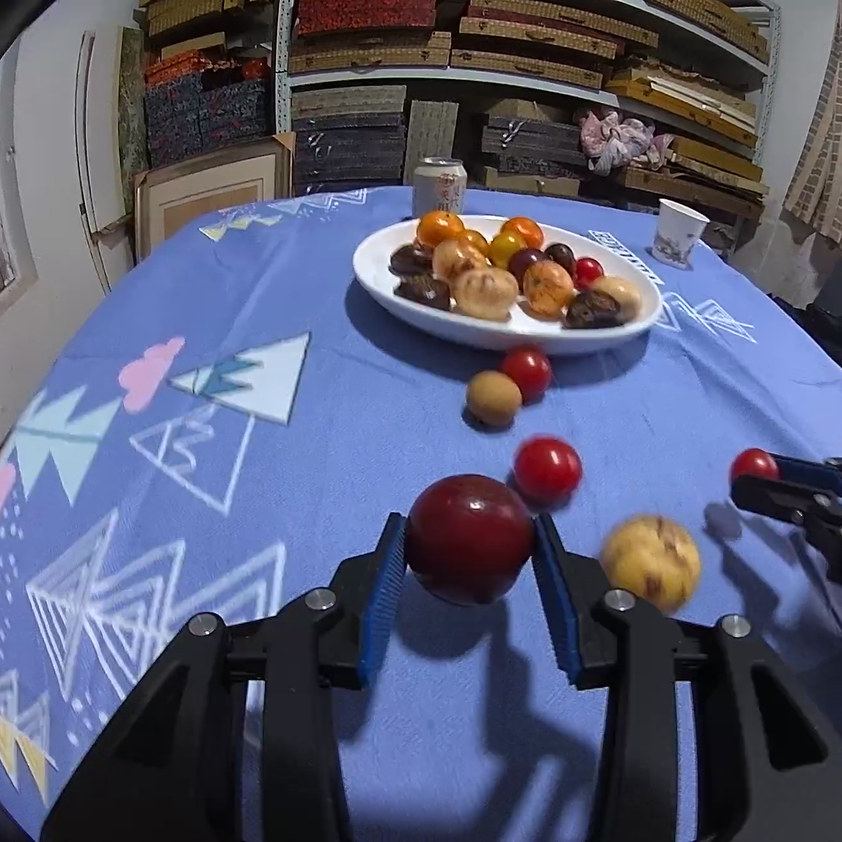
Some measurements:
Suppose a person claims the can at [440, 186] is farther from the lens than the dark red plum at [469, 538]. Is that person wrong or right?
A) wrong
B) right
B
Which of the can at [440, 186] or the dark red plum at [469, 538] could the wrist camera touch with a longer straight move?
A) the dark red plum
B) the can
B
